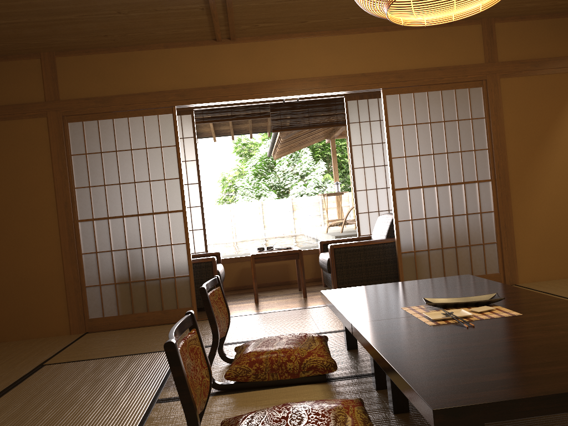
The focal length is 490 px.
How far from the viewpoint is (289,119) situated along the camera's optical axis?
622 cm

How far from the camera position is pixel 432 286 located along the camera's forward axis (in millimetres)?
2941

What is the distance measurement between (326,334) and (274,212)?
29.1ft

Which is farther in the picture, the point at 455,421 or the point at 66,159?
the point at 66,159

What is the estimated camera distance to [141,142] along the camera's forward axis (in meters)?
8.00

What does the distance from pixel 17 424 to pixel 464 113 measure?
7.60 meters

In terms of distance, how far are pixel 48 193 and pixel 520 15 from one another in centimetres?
461

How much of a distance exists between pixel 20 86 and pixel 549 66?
4.82m

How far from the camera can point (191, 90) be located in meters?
4.40

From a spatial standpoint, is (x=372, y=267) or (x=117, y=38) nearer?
(x=117, y=38)

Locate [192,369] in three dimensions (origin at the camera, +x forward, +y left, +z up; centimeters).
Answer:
(169, 31, -50)

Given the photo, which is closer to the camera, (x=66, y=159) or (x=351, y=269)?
(x=66, y=159)

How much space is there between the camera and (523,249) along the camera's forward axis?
4.63 m

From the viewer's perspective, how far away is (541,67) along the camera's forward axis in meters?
4.61

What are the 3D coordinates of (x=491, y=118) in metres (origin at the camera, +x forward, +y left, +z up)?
(4.59, -1.94, 0.97)

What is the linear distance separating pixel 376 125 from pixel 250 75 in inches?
278

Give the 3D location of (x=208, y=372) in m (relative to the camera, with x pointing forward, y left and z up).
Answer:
(1.86, 0.28, -0.56)

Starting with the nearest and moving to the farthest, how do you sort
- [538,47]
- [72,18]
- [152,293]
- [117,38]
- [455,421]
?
1. [455,421]
2. [72,18]
3. [117,38]
4. [538,47]
5. [152,293]

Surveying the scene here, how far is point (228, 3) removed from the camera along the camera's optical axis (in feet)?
12.0

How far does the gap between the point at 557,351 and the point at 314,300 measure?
3.34 metres

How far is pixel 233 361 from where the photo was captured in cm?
261

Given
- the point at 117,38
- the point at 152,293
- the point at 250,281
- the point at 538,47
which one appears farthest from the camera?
the point at 152,293

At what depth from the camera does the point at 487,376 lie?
140 cm
